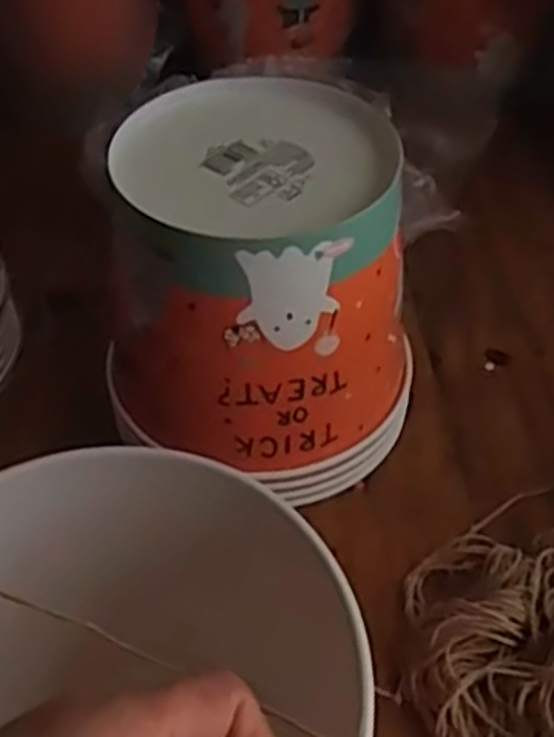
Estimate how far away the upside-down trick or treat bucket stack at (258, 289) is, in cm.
44.2
